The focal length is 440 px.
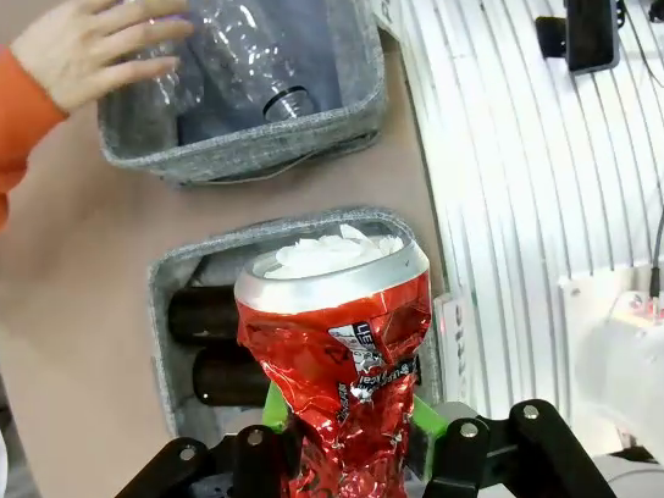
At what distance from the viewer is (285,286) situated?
0.105 meters

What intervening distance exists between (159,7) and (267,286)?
0.268 m

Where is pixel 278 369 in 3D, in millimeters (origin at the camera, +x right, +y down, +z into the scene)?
(-14, 31, 111)

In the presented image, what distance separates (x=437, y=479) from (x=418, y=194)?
314 mm

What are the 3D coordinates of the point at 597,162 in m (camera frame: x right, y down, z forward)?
(0.324, -0.107, 0.466)

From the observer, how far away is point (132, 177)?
434 mm

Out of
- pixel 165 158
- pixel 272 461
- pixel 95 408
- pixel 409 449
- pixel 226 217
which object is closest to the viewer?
pixel 272 461

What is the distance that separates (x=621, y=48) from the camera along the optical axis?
0.444 m

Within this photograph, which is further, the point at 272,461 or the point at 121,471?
the point at 121,471

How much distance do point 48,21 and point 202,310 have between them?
0.247 metres

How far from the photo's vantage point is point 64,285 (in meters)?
0.467

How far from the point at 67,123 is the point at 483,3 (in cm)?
53.2

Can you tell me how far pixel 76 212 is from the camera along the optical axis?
0.454 metres

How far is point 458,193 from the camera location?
0.501 metres

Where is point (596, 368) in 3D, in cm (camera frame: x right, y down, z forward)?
(33.8, 14.8, 48.0)

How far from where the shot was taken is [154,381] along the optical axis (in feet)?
1.484

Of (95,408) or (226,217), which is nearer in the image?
(226,217)

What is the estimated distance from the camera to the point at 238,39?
0.385 metres

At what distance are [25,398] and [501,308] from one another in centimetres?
66.5

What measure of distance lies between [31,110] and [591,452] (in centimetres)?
72.2

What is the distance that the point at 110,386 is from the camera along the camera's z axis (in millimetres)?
466

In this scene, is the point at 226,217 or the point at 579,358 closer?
the point at 226,217

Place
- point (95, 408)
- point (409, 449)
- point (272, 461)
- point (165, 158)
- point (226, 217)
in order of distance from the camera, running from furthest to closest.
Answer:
1. point (95, 408)
2. point (226, 217)
3. point (165, 158)
4. point (409, 449)
5. point (272, 461)
